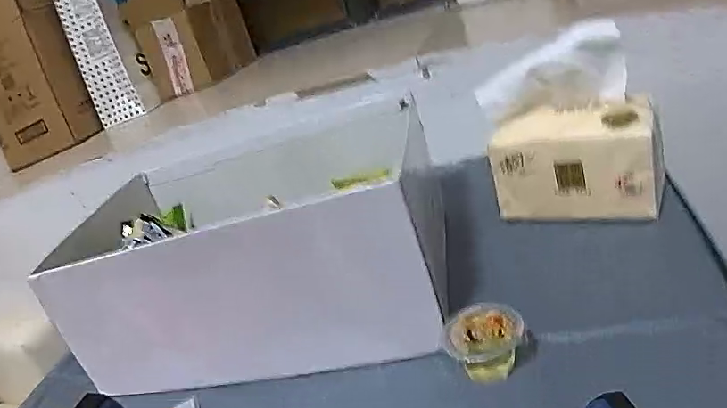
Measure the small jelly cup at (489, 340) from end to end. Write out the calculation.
True span ≈ 4.5 cm
Endpoints: (462, 309), (513, 368)
Span in pixels = √((513 - 462)² + (368 - 309)²) = 78 px
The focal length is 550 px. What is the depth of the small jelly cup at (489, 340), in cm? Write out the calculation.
Depth = focal length × true span / span in pixels = 550 × 4.5 / 78 = 31.7 cm
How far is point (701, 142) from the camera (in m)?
0.496
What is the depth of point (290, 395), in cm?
34.7
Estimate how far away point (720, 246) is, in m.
0.545
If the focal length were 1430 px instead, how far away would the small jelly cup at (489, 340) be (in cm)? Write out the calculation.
Depth = focal length × true span / span in pixels = 1430 × 4.5 / 78 = 82.5 cm
